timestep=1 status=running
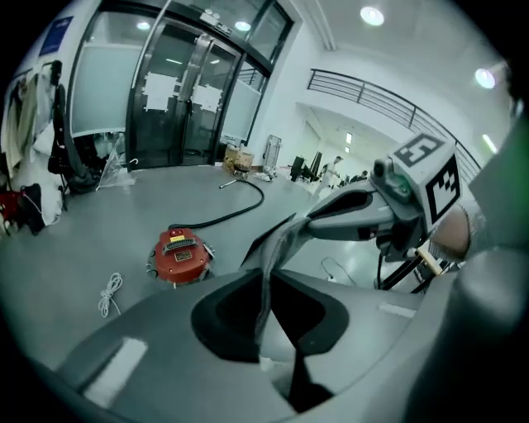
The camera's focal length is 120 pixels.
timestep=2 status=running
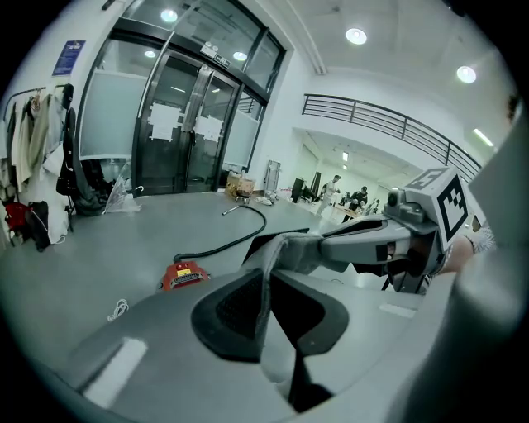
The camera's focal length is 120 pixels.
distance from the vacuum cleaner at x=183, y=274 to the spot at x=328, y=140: 5.77 metres
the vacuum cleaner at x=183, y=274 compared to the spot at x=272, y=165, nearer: the vacuum cleaner at x=183, y=274
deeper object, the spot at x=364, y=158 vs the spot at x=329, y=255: the spot at x=364, y=158
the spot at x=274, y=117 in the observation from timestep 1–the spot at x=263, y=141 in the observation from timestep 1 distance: 0.74 metres
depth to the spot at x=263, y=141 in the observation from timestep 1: 3.14 metres
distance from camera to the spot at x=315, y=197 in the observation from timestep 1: 3.52 metres
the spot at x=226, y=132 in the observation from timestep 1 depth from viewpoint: 2.53 metres
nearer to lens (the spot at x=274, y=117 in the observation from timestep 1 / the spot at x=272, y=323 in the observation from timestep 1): the spot at x=272, y=323 in the observation from timestep 1
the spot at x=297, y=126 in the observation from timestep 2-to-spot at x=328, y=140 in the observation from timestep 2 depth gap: 0.75 metres
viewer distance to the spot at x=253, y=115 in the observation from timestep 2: 2.83 metres
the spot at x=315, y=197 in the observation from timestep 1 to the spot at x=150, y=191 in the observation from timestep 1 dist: 3.71 metres
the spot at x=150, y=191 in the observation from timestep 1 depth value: 1.22 metres
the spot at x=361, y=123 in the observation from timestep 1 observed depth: 2.55 metres
